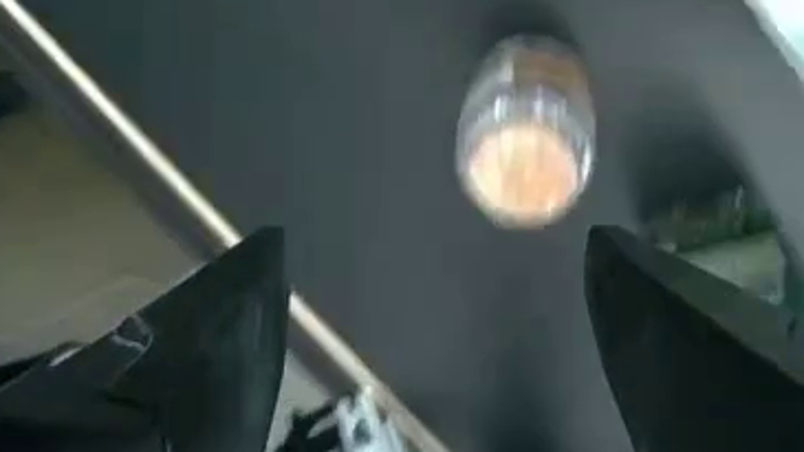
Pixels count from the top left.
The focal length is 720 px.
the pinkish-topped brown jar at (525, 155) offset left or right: Right 26 millimeters
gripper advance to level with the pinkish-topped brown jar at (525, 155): 82 millimeters
